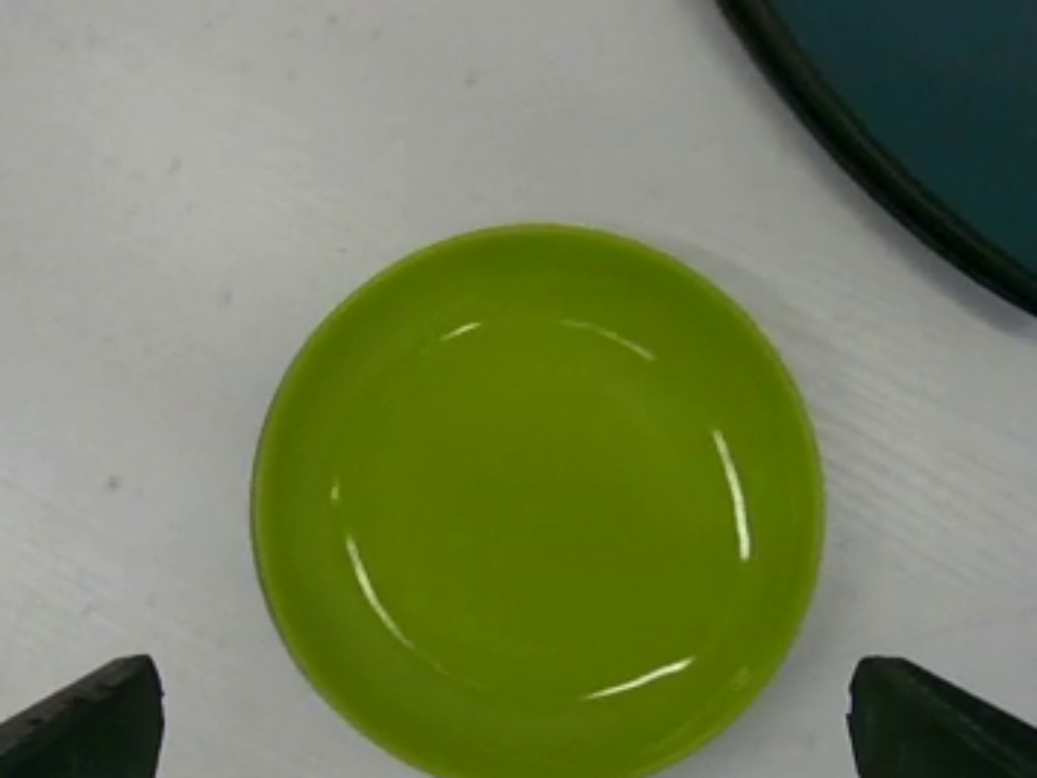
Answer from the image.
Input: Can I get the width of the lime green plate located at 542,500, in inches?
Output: Around 5.9 inches
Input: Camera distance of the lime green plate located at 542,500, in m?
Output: Around 0.318 meters
